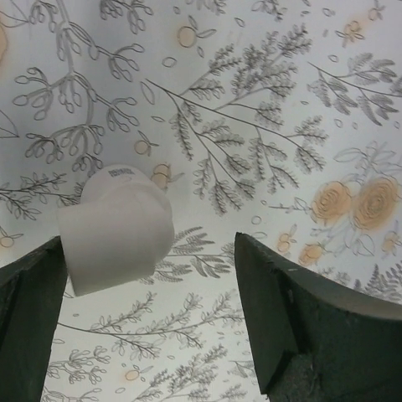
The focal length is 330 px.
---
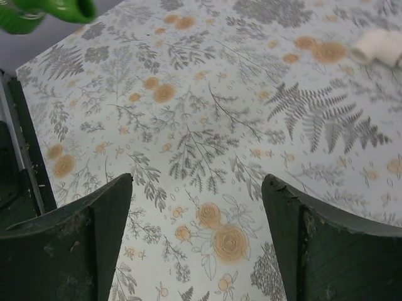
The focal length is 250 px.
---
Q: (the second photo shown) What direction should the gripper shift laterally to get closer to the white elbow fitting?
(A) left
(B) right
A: B
